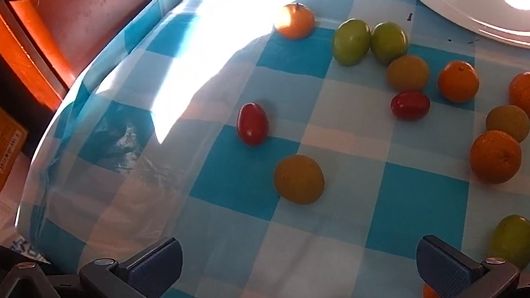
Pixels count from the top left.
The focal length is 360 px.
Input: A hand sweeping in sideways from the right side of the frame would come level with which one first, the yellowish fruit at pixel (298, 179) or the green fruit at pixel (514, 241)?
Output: the green fruit
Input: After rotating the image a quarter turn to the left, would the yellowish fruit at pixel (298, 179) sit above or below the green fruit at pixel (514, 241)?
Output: below
